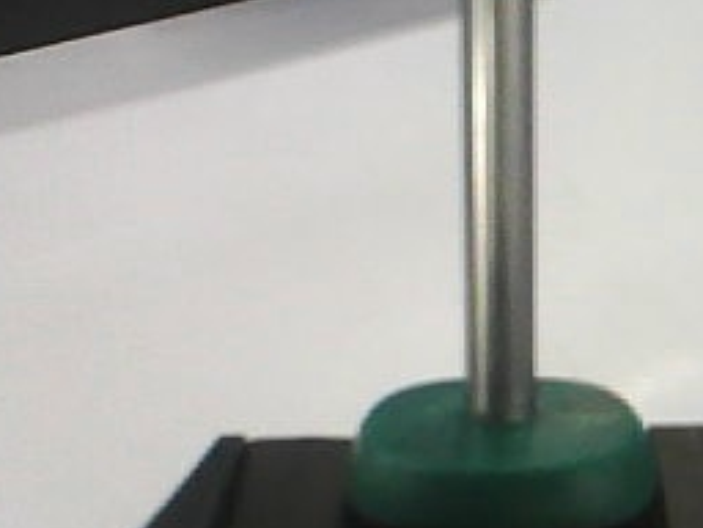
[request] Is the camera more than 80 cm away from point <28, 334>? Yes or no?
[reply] No.
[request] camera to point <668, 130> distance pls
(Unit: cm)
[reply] 71.6
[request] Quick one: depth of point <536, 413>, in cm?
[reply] 11.6
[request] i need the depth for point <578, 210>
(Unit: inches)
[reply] 26.5
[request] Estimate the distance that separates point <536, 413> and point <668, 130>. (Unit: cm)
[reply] 62.5
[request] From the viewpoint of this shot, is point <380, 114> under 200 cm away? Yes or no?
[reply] Yes.
